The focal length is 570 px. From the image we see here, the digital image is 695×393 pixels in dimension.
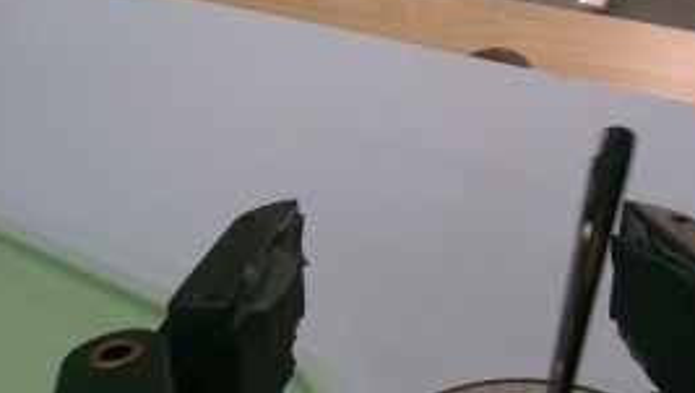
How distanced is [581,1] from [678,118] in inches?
46.15

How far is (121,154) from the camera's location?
37.9cm

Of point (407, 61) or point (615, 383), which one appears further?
point (407, 61)

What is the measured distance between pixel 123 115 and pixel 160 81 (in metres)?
0.04

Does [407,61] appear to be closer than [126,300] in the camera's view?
No

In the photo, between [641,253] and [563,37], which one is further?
[563,37]

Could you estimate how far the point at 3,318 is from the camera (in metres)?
0.31

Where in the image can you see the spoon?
(576, 287)

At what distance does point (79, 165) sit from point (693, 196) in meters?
0.36

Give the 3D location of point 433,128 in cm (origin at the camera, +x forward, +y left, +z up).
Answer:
(34.2, -5.3, 4.1)

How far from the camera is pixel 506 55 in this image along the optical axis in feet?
1.31

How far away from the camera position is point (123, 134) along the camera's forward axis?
1.281 feet

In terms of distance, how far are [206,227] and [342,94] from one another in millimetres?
123

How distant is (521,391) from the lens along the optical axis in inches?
7.00

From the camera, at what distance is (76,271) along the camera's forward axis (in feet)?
1.04

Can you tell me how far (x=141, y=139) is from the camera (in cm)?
38.3

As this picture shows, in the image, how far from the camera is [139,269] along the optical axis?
1.042 ft

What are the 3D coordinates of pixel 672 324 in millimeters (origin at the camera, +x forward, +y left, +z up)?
(76, -47, -18)
